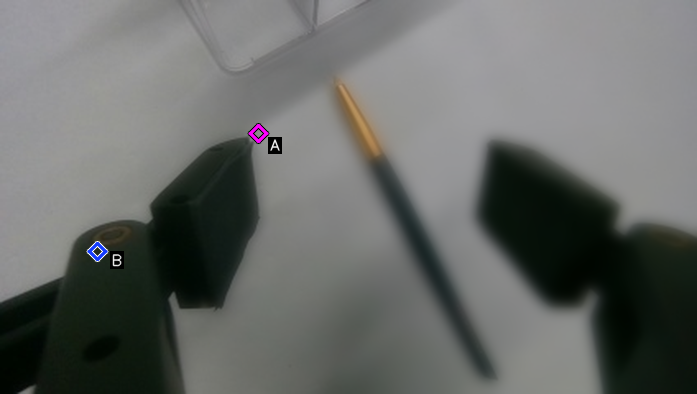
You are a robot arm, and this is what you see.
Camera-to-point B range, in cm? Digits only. 6.8
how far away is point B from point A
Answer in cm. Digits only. 9.3
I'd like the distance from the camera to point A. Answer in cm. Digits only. 15.2
